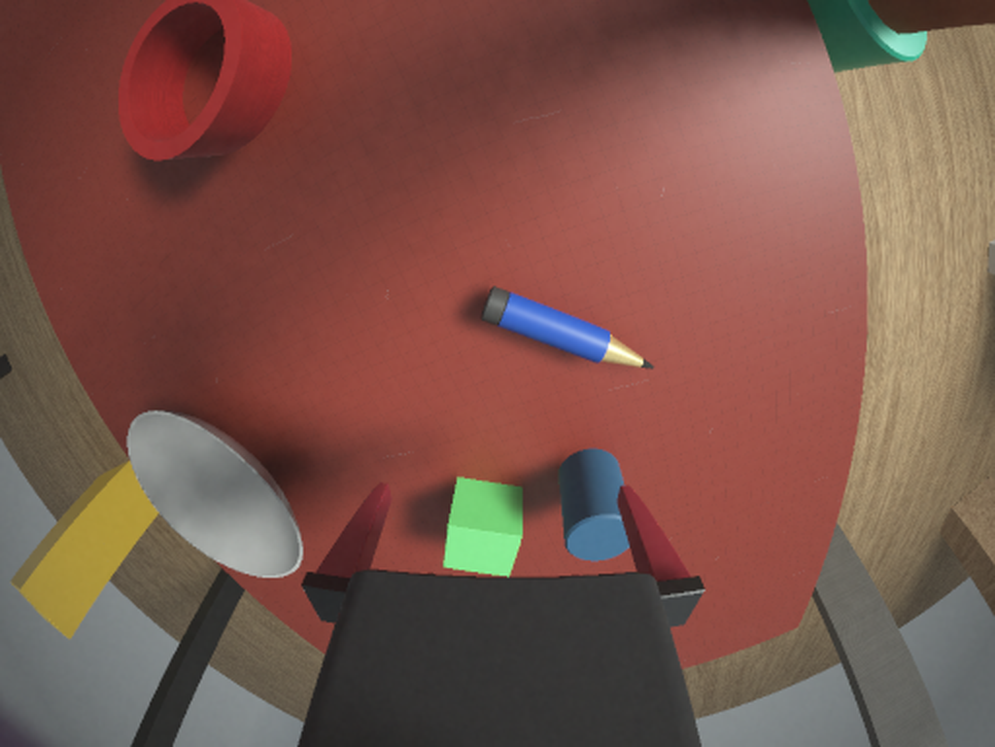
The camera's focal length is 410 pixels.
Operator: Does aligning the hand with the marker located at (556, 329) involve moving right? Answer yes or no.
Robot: Yes
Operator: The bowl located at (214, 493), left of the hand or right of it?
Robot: Left
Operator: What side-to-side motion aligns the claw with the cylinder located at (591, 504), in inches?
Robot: Right 1.9 inches
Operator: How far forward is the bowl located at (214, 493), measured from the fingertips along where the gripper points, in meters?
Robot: 0.114 meters
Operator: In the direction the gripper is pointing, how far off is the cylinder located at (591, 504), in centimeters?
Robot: 5.2 centimeters
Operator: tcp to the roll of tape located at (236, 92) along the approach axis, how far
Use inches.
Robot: 2.2 inches
